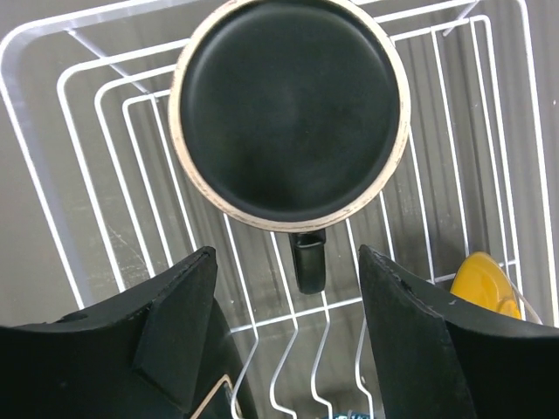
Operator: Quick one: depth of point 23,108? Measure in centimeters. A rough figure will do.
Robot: The depth is 26 cm.
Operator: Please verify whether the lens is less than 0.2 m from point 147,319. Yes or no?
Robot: yes
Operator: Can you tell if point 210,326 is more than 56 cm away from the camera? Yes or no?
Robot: no
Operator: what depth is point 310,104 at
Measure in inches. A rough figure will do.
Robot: Around 6 in.
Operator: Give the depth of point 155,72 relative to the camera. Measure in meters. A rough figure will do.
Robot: That's 0.26 m.
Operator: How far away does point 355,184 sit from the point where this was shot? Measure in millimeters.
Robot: That's 148 mm.
